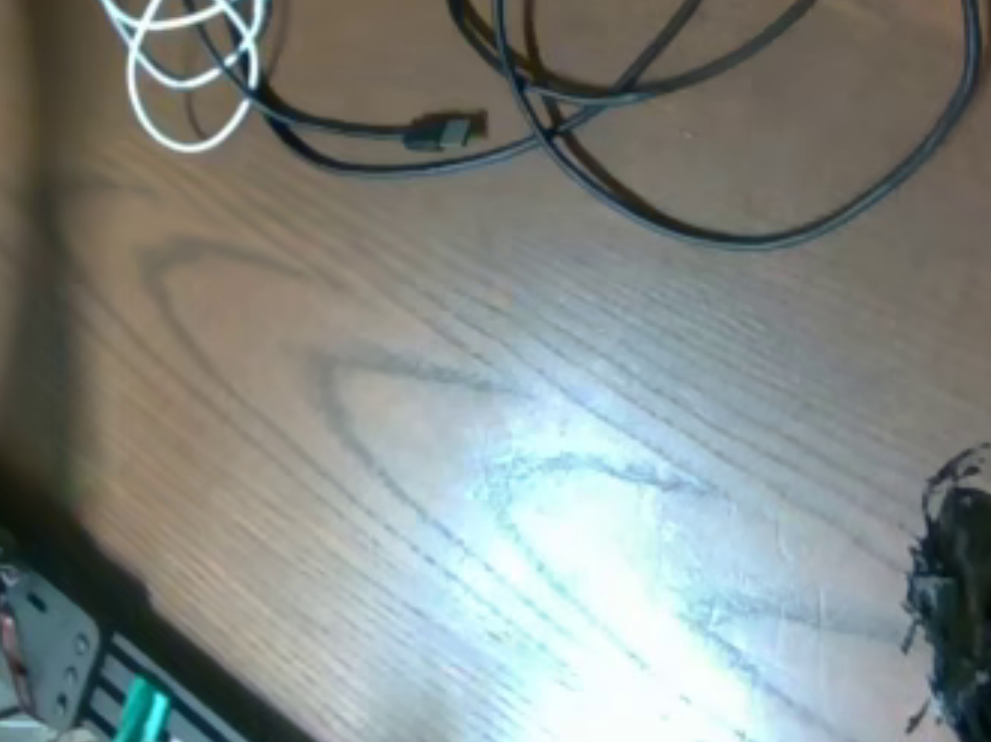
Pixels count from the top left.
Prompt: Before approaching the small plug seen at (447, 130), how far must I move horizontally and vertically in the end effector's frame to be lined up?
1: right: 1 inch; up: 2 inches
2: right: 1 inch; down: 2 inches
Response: 2

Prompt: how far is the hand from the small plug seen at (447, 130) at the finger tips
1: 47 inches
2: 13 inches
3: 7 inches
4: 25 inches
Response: 2

